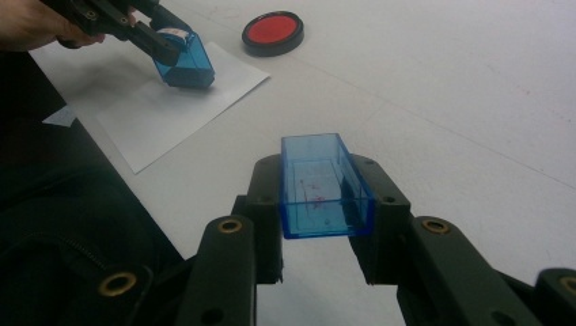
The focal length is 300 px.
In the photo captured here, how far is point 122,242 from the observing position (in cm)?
24.1

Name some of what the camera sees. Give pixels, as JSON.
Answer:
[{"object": "clear blue stamp cap", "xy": [322, 185]}]

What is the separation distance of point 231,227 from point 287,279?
0.390ft

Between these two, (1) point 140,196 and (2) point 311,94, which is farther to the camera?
(2) point 311,94

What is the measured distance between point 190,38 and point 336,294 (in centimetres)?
23.4

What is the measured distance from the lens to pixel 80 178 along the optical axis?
0.942 ft

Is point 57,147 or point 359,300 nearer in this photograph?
point 359,300

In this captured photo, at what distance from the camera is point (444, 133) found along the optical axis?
221mm

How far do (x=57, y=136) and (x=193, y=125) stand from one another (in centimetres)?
18.9

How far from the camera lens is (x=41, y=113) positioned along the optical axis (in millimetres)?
1212

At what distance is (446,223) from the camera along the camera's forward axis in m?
0.07

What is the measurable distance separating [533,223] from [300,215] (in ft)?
0.57

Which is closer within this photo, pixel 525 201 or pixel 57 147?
pixel 525 201

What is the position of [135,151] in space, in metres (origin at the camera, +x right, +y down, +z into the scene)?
(-0.136, -0.010, 0.263)

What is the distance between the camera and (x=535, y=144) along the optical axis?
0.20m

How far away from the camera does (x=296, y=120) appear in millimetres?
253

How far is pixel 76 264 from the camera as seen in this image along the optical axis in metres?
0.21

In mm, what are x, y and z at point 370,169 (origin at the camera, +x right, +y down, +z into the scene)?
(26, 2, 92)
